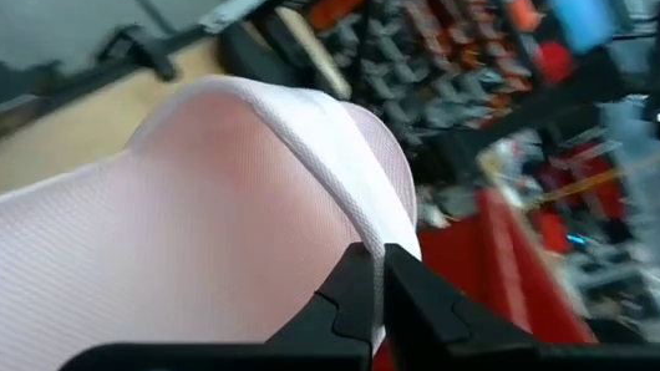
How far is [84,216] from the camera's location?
13.1 centimetres

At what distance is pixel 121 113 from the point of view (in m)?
0.346

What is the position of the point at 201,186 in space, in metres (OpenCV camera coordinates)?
(-0.047, 0.000, 0.148)

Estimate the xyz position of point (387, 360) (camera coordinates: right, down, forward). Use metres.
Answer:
(0.047, 0.142, 0.323)

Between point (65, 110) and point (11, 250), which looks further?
point (65, 110)

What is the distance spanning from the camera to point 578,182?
4.012 meters

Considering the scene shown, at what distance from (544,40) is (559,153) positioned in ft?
8.240

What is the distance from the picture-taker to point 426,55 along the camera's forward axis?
6.602 ft

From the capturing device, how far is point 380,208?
0.114m

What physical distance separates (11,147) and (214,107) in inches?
8.67

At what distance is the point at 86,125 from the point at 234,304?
0.824 ft

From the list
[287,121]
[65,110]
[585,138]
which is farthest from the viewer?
[585,138]

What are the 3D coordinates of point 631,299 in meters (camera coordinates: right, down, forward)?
(3.336, 1.261, 4.350)

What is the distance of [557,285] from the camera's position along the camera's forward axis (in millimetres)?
467

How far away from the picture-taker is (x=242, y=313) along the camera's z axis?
0.140 metres

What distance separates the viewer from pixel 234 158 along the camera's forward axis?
147 mm

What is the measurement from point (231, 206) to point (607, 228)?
190.49 inches

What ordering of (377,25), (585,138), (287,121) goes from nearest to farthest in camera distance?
(287,121) → (377,25) → (585,138)

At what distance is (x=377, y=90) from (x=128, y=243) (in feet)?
6.965

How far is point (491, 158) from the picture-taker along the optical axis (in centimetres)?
233.4

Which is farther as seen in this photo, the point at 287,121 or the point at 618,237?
the point at 618,237

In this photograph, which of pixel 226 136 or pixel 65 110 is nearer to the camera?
pixel 226 136

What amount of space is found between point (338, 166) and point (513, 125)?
599 mm
